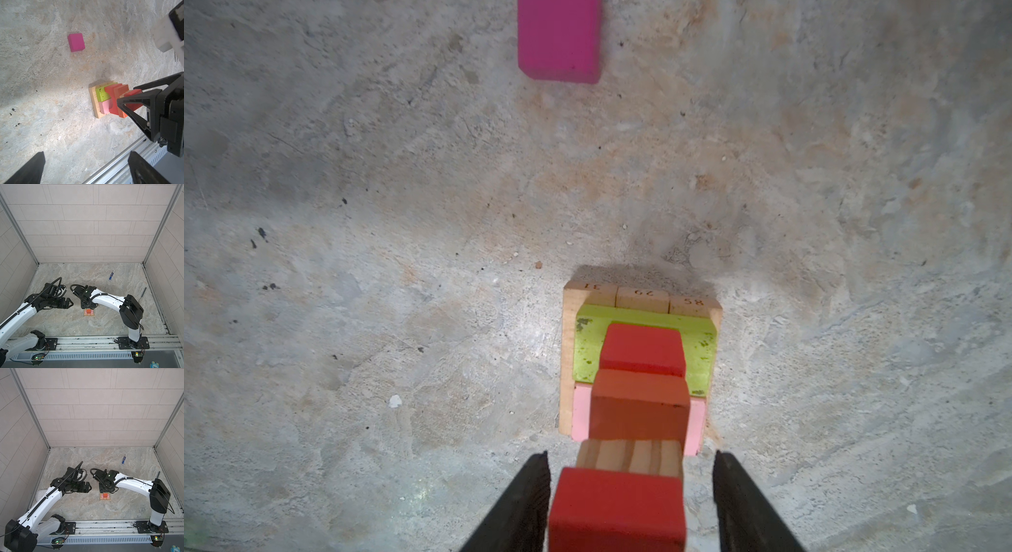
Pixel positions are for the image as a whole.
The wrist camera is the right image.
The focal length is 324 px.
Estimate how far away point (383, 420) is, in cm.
19.2
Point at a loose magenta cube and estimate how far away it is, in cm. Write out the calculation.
Pixel: (559, 26)
Endpoints: (517, 29), (600, 29)
Size in pixels = 600 - 517 = 83 px
True size ≈ 3.2 cm
Depth = focal length × true size / size in pixels = 324 × 3.2 / 83 = 12.5 cm
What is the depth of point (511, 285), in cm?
16.6
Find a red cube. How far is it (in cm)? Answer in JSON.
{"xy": [616, 511], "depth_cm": 7.3}
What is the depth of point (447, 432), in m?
0.191
